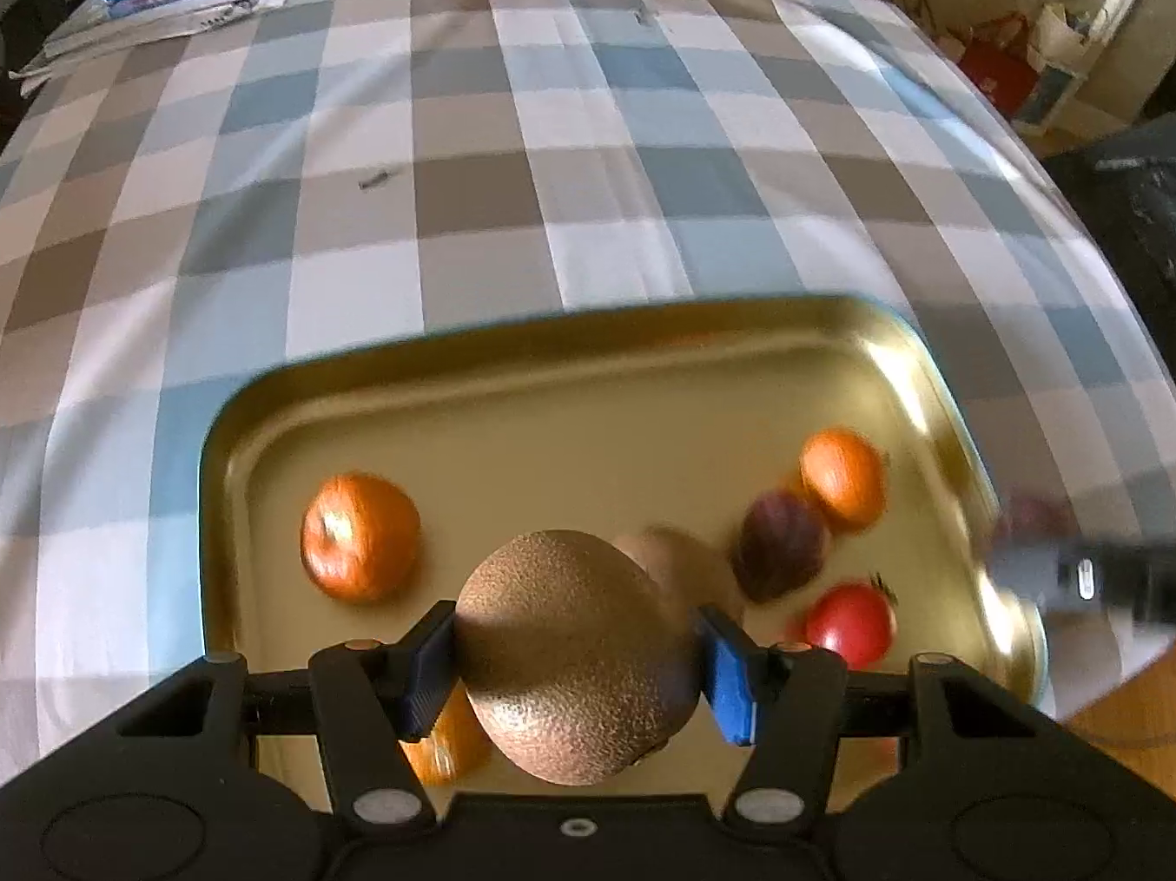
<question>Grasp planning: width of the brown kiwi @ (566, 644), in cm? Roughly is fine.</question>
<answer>5 centimeters</answer>
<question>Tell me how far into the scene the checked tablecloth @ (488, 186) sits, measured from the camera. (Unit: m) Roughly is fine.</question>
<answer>0.32 meters</answer>
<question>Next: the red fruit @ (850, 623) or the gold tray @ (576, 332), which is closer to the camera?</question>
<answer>The red fruit</answer>
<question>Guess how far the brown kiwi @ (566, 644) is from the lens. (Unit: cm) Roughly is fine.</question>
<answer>12 centimeters</answer>
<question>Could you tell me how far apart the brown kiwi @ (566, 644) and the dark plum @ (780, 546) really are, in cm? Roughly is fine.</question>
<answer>13 centimeters</answer>
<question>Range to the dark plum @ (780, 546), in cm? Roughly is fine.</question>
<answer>22 centimeters</answer>
